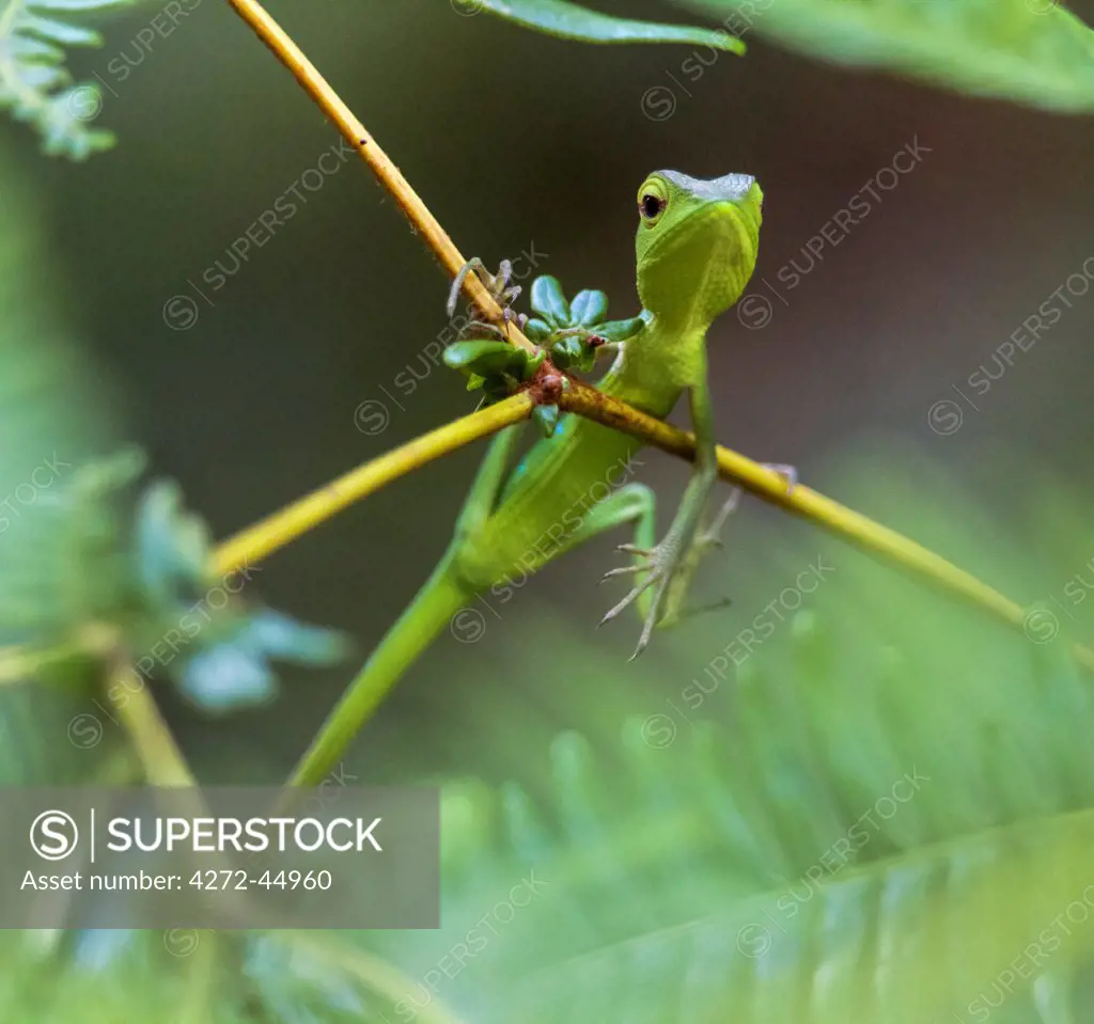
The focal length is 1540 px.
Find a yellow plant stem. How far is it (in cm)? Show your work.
Position in the image: (364, 483)
Edges: (214, 562), (529, 396)
Apparent span = √((529 - 214)² + (562 - 396)²) = 356 px
Actual span ≈ 4.0 cm
Depth = focal length · actual span / apparent span = 1540 · 4.0 / 356 = 17.3 cm
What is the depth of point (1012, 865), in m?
0.20
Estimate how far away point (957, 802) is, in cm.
20.0
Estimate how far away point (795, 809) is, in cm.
20.2
